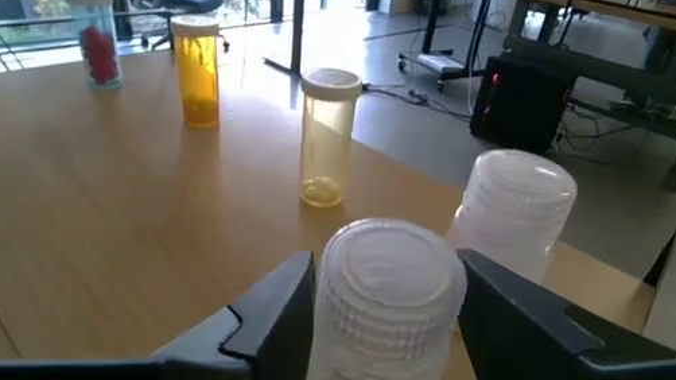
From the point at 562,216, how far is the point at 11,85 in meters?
0.341

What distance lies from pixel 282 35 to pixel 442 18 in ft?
6.156

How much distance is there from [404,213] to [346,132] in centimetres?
5.0

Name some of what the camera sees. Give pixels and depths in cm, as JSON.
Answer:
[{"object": "shelf", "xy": [70, 205], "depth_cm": 19.6}, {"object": "white-capped bottle", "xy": [384, 302], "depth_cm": 8.5}]

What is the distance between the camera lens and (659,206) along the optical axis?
87.38 inches

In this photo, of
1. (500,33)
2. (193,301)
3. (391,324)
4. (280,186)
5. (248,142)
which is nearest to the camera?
(391,324)

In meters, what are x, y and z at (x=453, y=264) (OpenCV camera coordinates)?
(0.025, 0.016, 0.093)

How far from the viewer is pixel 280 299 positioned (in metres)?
0.076

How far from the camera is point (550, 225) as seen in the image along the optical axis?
14.3 cm

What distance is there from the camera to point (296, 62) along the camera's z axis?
318.0 centimetres

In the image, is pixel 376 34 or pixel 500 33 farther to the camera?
pixel 376 34

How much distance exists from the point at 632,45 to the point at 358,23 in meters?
2.602

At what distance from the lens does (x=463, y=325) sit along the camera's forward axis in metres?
0.097

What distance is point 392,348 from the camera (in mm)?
87

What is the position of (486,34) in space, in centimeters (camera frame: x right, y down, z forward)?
(131.5, -137.4, 380.8)

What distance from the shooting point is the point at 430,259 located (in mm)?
93

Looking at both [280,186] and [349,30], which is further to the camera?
[349,30]

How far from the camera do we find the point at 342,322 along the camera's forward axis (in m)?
0.090
